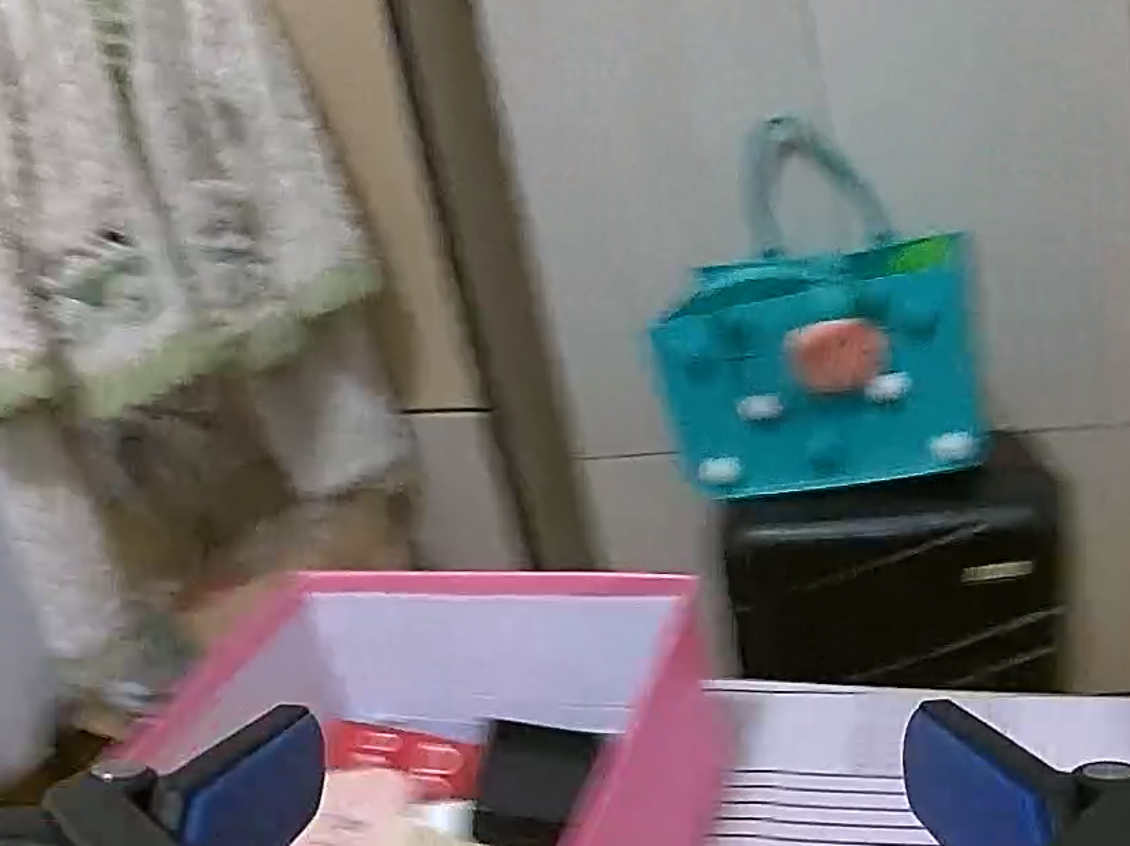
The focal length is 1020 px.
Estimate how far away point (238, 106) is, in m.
1.122
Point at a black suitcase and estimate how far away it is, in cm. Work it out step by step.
Pixel: (908, 581)
Edges: (726, 572), (1060, 560)
Apparent span = sqrt((1060 - 726)**2 + (572 - 560)**2) = 334 px
Real span ~ 33.3 cm
Distance = focal length * real span / apparent span = 1020 * 33.3 / 334 = 101.7 cm
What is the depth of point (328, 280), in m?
1.208
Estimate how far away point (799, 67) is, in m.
0.988
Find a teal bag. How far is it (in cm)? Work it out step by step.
Pixel: (810, 373)
Edges: (658, 317), (970, 288)
Apparent span = sqrt((970 - 658)**2 + (317 - 288)**2) = 313 px
Real span ~ 29.6 cm
Distance = focal length * real span / apparent span = 1020 * 29.6 / 313 = 96.5 cm
